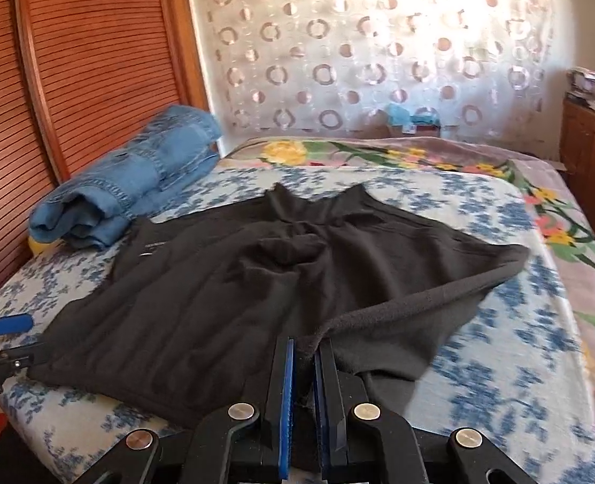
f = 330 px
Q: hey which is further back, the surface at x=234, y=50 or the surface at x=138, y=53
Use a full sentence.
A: Comparing the surface at x=234, y=50 with the surface at x=138, y=53, the object at greater depth is the surface at x=234, y=50.
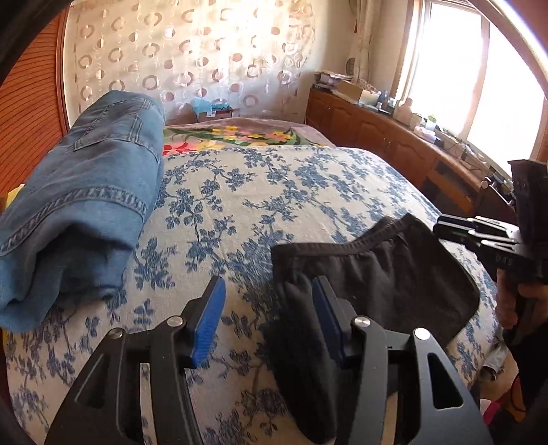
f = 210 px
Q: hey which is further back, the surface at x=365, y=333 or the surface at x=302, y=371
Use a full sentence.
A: Comparing the surface at x=365, y=333 with the surface at x=302, y=371, the object at greater depth is the surface at x=302, y=371.
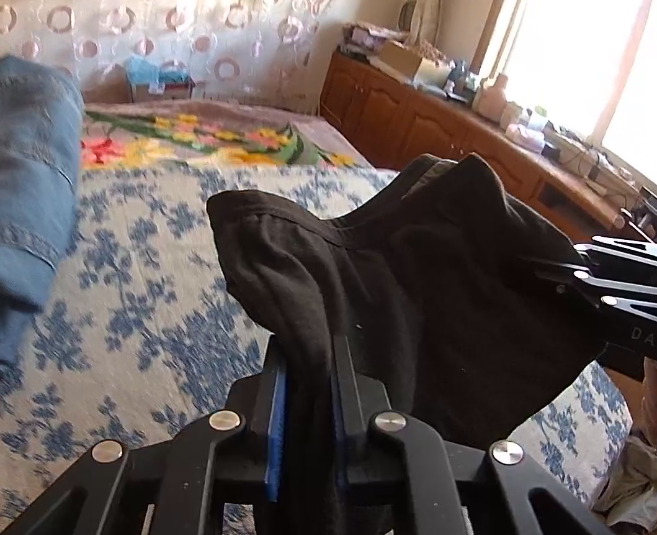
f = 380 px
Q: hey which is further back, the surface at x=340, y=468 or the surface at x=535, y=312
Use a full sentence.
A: Comparing the surface at x=340, y=468 with the surface at x=535, y=312, the object at greater depth is the surface at x=535, y=312.
